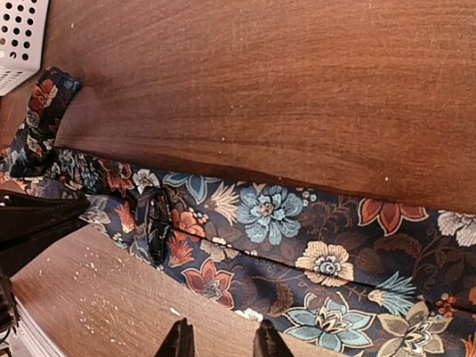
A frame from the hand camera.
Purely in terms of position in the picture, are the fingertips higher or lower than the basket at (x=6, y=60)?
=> lower
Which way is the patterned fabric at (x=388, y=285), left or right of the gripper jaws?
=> right
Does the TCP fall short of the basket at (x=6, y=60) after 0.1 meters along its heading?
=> yes
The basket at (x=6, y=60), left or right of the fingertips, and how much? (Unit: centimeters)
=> 23.7 centimeters to the left
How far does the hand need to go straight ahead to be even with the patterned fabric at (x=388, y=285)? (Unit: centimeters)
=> around 1.3 centimeters
